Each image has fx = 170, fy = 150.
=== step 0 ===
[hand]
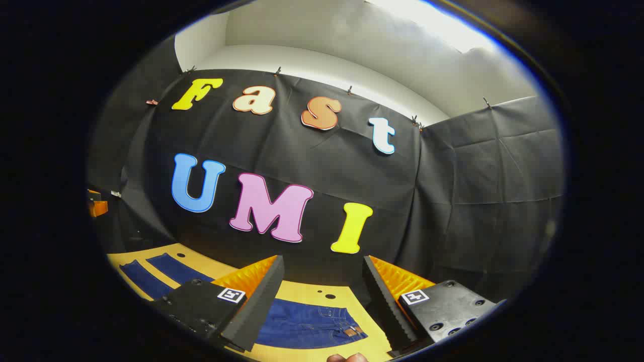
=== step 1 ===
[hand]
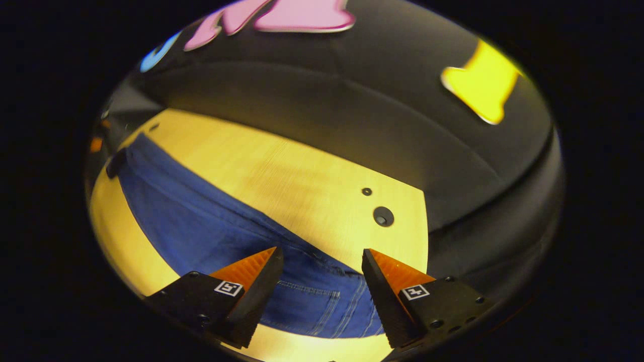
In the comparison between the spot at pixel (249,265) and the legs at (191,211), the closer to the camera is the spot at pixel (249,265).
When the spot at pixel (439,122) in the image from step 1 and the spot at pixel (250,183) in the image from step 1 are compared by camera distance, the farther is the spot at pixel (250,183) in the image from step 1.
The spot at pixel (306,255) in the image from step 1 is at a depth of 23.5 centimeters.
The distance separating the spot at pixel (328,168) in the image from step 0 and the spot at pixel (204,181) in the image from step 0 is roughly 69.1 centimeters.
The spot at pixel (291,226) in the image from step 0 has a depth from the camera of 78.1 centimeters.
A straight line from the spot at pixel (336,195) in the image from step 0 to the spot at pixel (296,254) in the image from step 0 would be 42.0 centimeters long.
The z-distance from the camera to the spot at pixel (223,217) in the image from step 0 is 72.2 centimeters.
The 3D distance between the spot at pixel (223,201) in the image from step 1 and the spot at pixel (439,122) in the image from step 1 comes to 43.3 centimeters.
